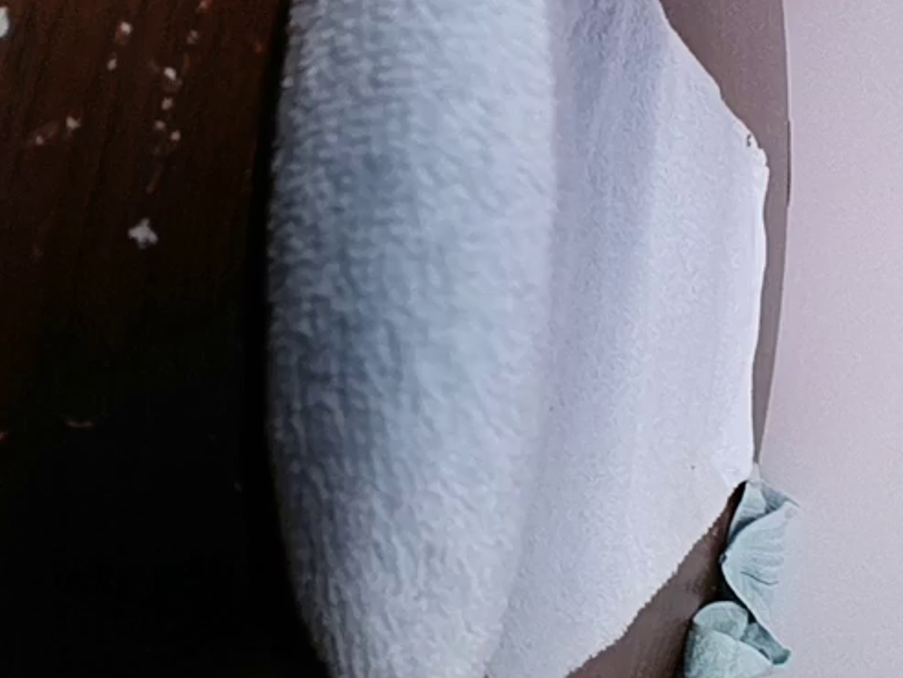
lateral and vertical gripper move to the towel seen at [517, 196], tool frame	right: 1 centimetre / up: 7 centimetres
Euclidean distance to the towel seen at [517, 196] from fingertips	7 centimetres
